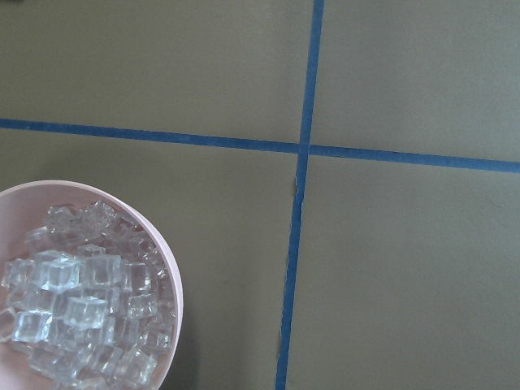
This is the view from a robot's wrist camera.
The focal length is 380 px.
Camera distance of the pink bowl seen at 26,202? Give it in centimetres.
The camera is separated from the pink bowl seen at 26,202 by 31.5 centimetres.

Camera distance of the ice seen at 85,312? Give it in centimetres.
The camera is separated from the ice seen at 85,312 by 32.2 centimetres.

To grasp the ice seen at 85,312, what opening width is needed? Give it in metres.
The physical width of the ice seen at 85,312 comes out to 0.032 metres.

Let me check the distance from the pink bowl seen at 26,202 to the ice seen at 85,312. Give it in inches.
Taking depth into account, the pink bowl seen at 26,202 and the ice seen at 85,312 are 4.1 inches apart.

